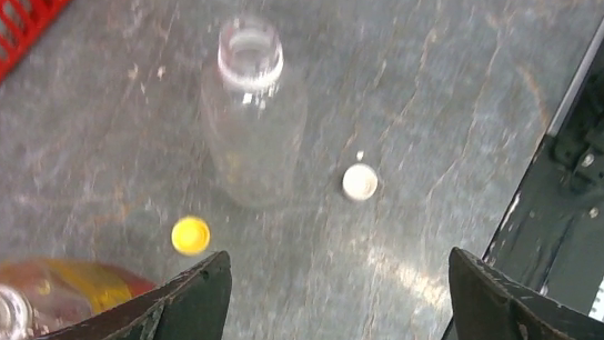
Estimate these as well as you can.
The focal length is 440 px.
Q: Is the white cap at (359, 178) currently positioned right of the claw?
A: Yep.
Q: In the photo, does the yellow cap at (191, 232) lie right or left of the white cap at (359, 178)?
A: Left.
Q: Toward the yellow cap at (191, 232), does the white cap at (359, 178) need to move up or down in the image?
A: Down.
